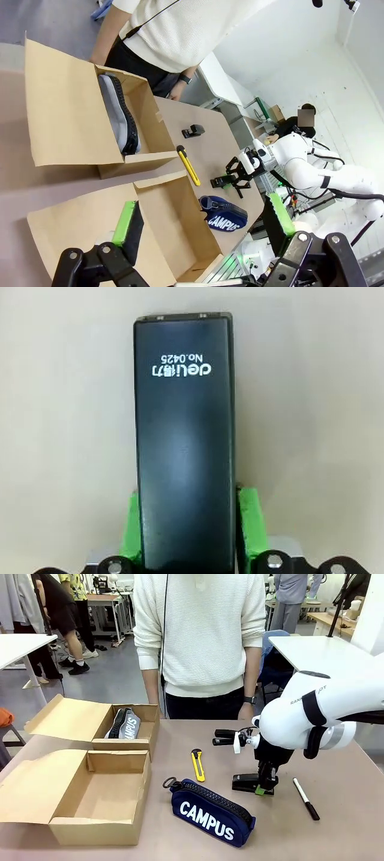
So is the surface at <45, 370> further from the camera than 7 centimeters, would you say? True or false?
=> True
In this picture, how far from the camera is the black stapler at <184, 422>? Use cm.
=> 10.8 centimeters or so.
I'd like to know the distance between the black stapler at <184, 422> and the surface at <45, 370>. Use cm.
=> Best guess: 7.1 centimeters.
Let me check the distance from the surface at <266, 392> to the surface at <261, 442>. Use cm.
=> Best guess: 2.0 centimeters.
